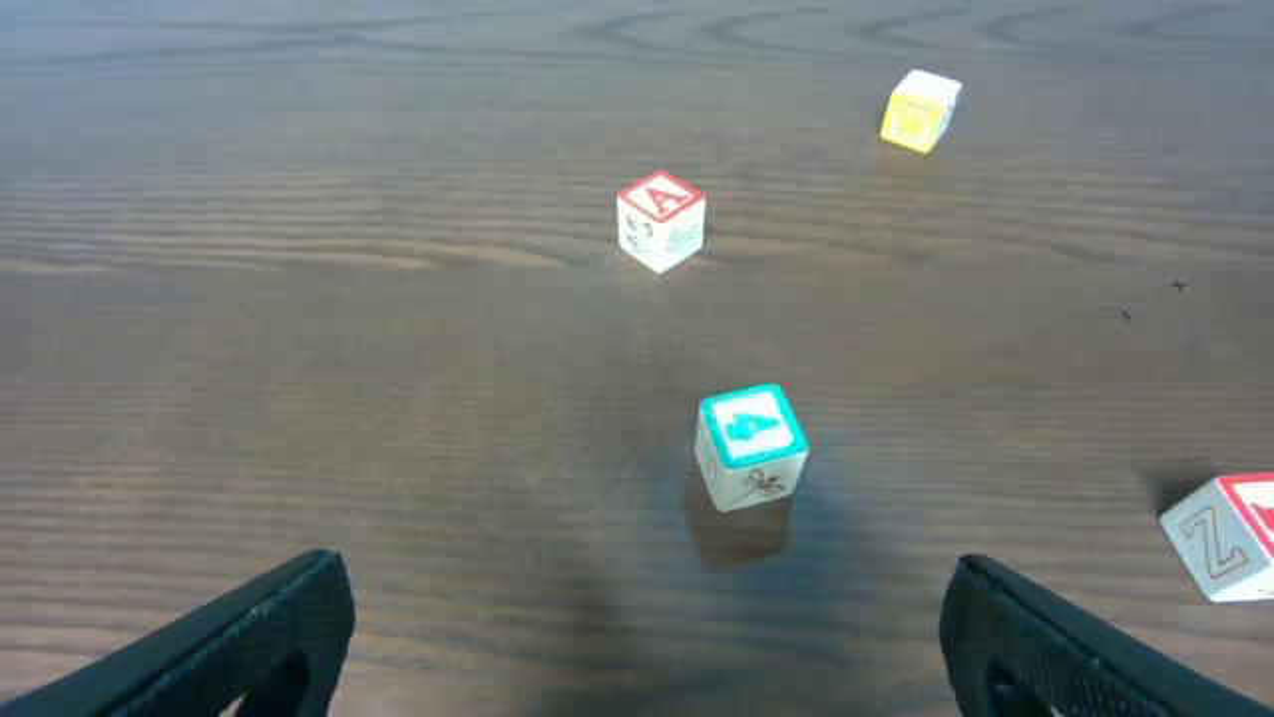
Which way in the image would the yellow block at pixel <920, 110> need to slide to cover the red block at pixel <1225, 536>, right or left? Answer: Right
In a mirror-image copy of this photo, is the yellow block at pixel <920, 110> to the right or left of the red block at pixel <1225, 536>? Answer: Right
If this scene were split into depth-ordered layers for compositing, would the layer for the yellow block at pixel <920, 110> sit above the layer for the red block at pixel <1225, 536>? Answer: No
